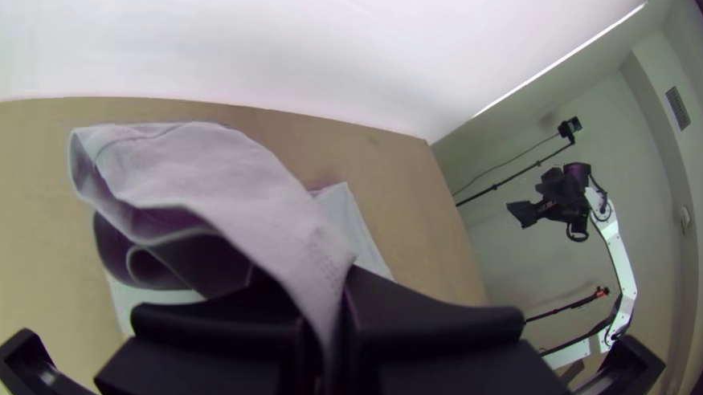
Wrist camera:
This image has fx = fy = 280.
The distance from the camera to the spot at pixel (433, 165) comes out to 0.81 metres.
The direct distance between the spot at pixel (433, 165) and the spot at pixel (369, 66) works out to 0.42 metres.
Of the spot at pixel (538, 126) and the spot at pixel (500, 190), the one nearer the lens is the spot at pixel (538, 126).
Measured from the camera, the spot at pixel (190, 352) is 0.04 metres away.
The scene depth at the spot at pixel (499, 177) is 1.65 metres.
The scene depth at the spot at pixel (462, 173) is 1.74 metres.
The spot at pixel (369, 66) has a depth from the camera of 0.48 metres.
